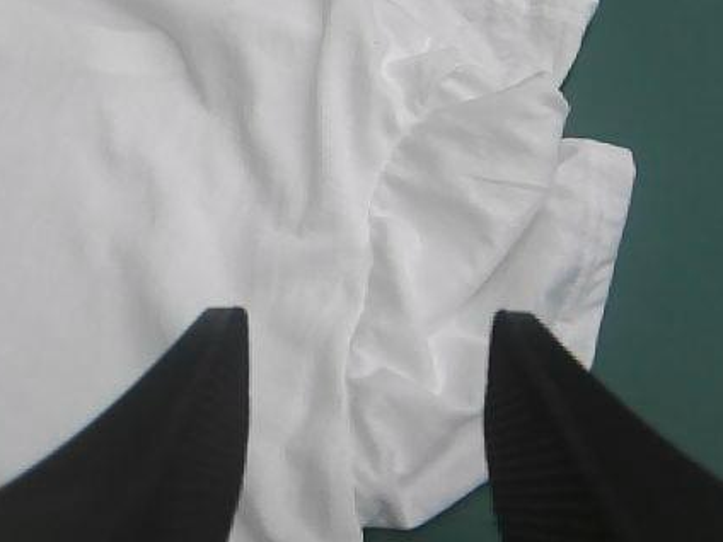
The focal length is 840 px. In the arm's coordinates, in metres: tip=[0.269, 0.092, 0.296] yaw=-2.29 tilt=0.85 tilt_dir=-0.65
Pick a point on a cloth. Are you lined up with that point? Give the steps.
Cloth: at (142, 80)
Going straight down, the gripper lands at: (398, 503)
Offset right in the image ~ -0.120 m
Offset up in the image ~ 0.183 m
Image right, in the arm's axes = (cos(yaw), sin(yaw)) = (cos(-2.29), sin(-2.29)) = (-0.659, -0.752)
Image up, in the arm's axes = (-sin(yaw), cos(yaw)) = (0.752, -0.659)
Move = offset right * image right + offset up * image up = -0.120 * (-0.659, -0.752) + 0.183 * (0.752, -0.659) = (0.217, -0.030) m
Goal = tip + move = (0.269, 0.092) + (0.217, -0.030) = (0.486, 0.062) m
Length of the move = sqrt(0.217**2 + (-0.030)**2) = 0.219 m
Lined up (within 0.02 m)? 0.219 >= 0.02, so no
